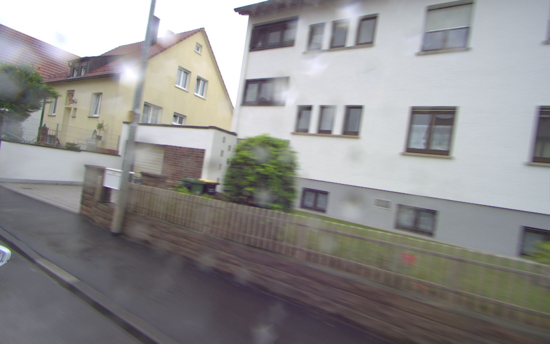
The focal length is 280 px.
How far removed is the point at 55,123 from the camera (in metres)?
18.7

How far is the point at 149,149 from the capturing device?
12.7 m

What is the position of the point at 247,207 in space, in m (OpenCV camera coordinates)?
(-0.41, 0.38, 3.96)

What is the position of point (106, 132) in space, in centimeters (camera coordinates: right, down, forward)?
(-894, -242, 1492)

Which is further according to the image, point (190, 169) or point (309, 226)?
point (190, 169)

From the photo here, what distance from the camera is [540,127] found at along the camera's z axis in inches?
258

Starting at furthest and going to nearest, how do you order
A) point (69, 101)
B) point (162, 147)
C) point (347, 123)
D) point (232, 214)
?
1. point (69, 101)
2. point (162, 147)
3. point (347, 123)
4. point (232, 214)

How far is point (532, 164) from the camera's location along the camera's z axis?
6.31 meters

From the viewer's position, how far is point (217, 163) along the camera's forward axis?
10399 mm

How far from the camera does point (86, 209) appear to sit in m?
6.39

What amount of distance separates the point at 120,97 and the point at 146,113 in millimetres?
3321

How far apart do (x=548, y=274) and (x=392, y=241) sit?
207 cm

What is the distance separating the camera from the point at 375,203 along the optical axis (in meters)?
8.05

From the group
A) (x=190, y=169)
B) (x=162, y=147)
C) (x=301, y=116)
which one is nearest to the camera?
(x=301, y=116)

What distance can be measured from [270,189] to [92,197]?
460 cm

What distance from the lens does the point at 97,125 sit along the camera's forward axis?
50.7 ft

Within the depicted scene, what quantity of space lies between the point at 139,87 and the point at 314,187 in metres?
5.72

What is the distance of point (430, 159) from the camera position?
7377mm

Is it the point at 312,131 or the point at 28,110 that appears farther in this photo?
the point at 28,110

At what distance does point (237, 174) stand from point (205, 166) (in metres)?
6.26

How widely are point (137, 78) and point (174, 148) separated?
20.9 ft

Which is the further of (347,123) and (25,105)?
(25,105)

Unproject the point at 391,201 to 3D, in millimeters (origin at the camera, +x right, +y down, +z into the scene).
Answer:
(3203, 568, 7847)
